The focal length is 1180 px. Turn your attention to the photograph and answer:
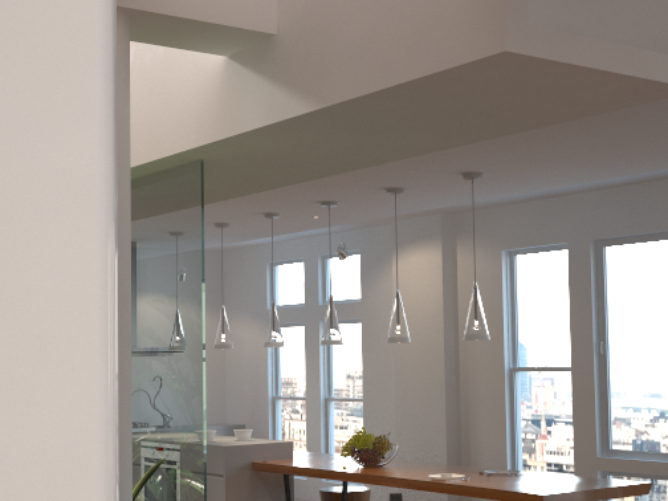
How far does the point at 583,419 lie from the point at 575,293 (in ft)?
3.23

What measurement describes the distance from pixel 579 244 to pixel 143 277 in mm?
4881

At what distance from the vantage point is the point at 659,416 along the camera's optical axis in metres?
8.63

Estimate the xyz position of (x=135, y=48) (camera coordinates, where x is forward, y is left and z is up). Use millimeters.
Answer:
(5026, 842, 858)

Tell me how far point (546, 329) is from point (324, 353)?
3.04 meters

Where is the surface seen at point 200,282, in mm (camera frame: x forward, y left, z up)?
(4799, 544, -133)

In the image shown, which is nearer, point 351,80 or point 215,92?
point 351,80

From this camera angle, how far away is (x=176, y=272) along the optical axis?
4.97 metres

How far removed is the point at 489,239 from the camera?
10045mm

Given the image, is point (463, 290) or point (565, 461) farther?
point (463, 290)

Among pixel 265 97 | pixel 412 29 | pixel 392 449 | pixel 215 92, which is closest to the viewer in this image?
pixel 412 29

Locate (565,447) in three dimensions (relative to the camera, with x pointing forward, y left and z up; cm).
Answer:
(935, -185, -158)

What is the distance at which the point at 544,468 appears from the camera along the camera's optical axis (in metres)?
9.53

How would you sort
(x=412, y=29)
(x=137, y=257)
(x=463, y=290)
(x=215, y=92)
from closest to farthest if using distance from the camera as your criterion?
(x=412, y=29) → (x=215, y=92) → (x=137, y=257) → (x=463, y=290)

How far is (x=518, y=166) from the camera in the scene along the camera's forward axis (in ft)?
22.2

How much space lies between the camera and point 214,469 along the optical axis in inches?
335

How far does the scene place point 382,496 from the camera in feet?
36.3

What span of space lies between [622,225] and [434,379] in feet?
7.75

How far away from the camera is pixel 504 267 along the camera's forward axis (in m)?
9.93

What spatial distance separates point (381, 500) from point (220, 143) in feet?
23.6

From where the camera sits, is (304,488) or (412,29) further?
(304,488)

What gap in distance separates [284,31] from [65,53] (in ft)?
13.1

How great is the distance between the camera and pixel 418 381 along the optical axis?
1052cm
